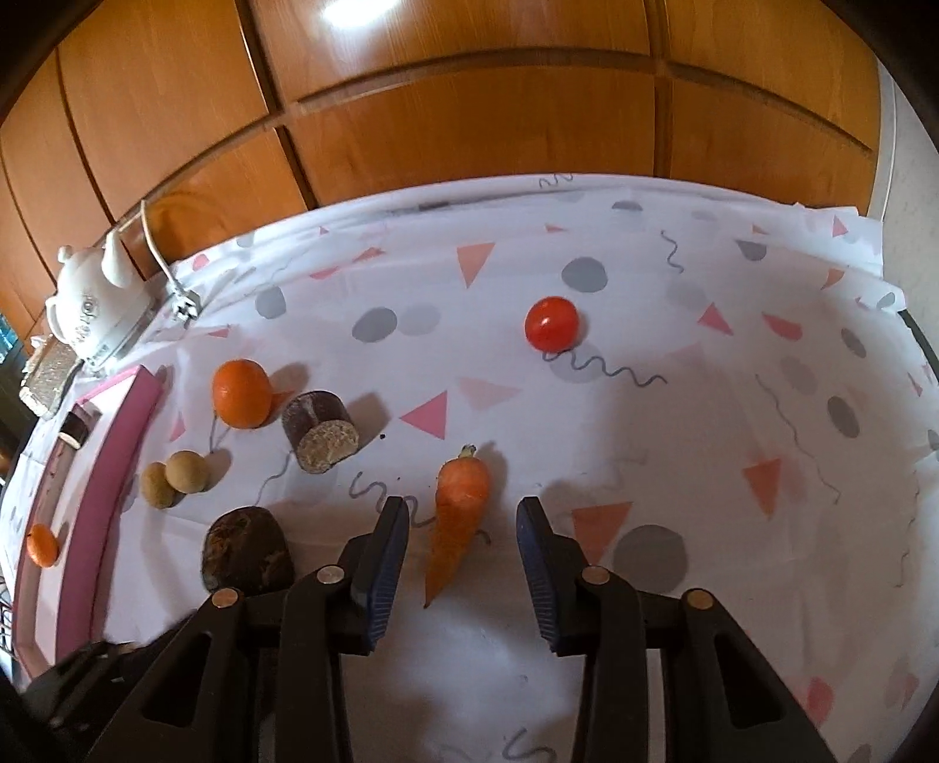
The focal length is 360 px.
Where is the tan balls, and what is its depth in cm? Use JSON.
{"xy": [176, 479], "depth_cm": 15.4}
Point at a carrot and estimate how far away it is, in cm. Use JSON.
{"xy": [458, 517], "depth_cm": 13.0}
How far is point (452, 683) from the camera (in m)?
0.101
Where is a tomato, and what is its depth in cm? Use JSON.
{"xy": [552, 323], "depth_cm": 17.6}
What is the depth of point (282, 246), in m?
0.345
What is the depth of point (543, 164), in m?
0.296
